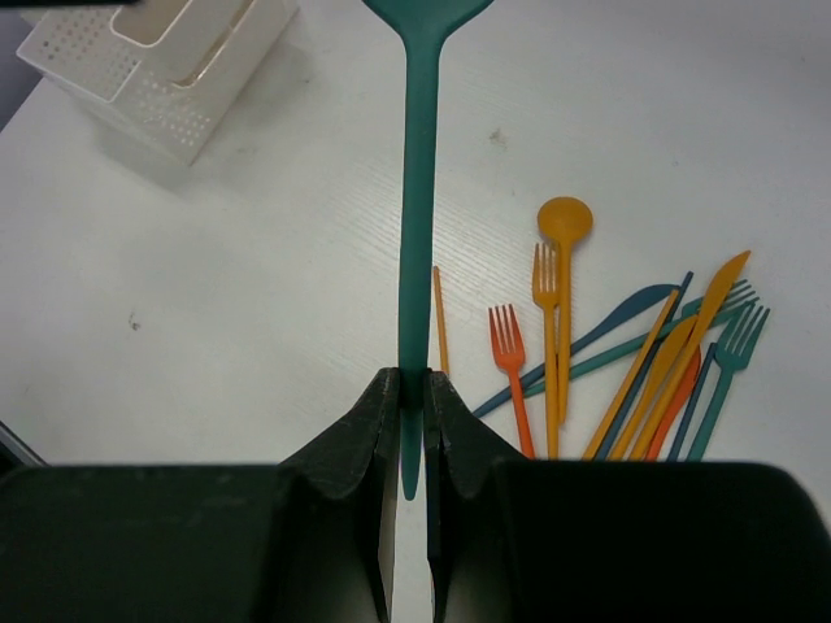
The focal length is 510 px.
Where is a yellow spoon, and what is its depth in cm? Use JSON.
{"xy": [564, 219], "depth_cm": 39.4}
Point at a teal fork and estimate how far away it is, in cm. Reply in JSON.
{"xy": [736, 343], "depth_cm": 35.2}
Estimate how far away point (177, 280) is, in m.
0.453
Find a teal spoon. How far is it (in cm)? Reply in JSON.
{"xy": [422, 22], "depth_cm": 11.3}
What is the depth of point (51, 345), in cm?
46.2
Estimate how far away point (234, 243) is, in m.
0.451
